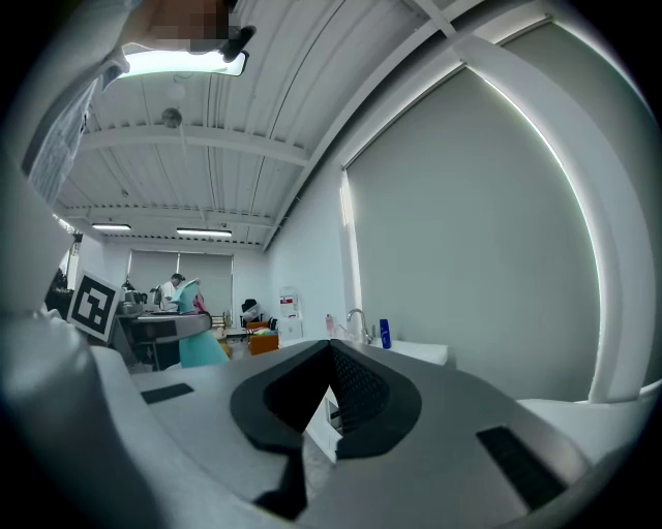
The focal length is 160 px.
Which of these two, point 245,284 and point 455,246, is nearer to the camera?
point 455,246

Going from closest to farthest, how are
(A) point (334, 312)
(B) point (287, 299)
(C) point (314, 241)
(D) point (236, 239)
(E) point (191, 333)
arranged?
1. (E) point (191, 333)
2. (A) point (334, 312)
3. (C) point (314, 241)
4. (B) point (287, 299)
5. (D) point (236, 239)

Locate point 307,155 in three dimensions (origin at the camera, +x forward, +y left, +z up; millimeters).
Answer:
(1698, 287, 1330)

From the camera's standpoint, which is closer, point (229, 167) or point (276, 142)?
point (276, 142)

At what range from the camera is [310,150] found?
168.4cm

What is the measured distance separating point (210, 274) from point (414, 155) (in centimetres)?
519.5

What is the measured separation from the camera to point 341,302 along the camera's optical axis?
134.5 centimetres

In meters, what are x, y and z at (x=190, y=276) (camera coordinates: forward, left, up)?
(3.586, 4.012, -0.386)

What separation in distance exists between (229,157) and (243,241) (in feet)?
10.316

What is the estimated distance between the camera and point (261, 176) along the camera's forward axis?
203.6 cm

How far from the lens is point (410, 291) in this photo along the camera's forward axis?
97.6 cm

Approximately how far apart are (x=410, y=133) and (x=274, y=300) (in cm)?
391.0

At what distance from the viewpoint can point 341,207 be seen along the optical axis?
5.003 feet

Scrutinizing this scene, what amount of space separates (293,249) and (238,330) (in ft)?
10.838

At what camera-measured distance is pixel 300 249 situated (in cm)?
226.4

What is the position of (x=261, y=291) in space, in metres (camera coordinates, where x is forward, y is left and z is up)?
(4.465, 2.115, -0.879)

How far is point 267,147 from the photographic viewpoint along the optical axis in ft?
4.716

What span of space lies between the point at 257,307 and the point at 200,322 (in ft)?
15.254

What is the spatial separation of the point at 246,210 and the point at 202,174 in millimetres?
1154

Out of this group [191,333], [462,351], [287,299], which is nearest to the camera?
[191,333]

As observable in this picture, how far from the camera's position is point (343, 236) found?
1.452 meters

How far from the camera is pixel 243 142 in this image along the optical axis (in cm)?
129.8

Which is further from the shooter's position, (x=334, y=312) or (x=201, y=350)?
(x=334, y=312)
